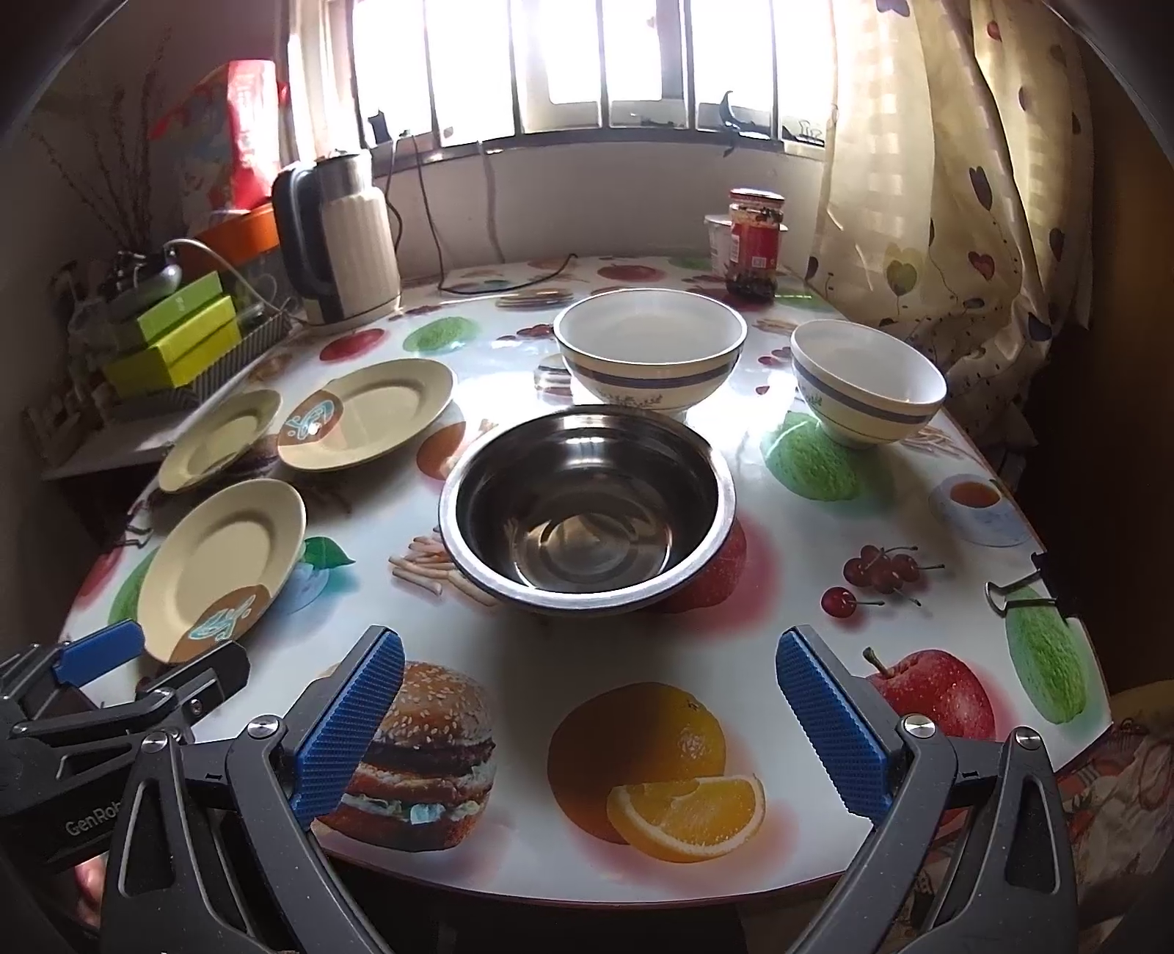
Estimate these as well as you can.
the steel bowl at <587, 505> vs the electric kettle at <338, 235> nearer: steel bowl
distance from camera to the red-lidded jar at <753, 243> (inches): 17.2
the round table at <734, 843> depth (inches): 4.6
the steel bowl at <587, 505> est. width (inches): 5.0
